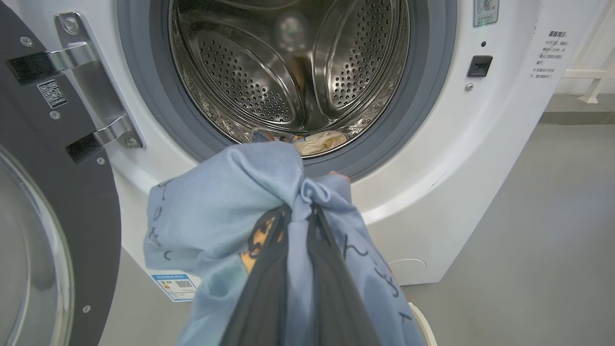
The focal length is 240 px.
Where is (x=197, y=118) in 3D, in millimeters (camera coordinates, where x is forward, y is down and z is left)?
(303, -64, 139)

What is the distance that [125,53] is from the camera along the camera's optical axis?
21.0cm

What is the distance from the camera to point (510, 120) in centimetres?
26.0

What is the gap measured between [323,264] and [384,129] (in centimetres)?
25.5

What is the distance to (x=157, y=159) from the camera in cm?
28.0

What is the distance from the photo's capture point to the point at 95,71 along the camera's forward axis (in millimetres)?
210

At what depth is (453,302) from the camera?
46.8cm

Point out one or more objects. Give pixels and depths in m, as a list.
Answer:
- blue printed garment (216,216): 0.094 m

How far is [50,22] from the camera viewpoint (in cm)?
18.4

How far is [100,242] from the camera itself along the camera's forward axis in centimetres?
22.2

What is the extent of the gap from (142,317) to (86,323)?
332mm

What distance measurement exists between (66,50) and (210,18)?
366mm

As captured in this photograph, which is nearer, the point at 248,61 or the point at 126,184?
the point at 126,184

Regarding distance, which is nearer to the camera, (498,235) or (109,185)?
(109,185)

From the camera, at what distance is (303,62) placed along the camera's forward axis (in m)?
0.554

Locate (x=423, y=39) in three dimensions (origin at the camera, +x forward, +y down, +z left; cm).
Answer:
(23.0, -12.8, -11.6)

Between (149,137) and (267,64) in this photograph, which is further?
(267,64)

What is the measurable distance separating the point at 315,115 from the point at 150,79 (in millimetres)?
434
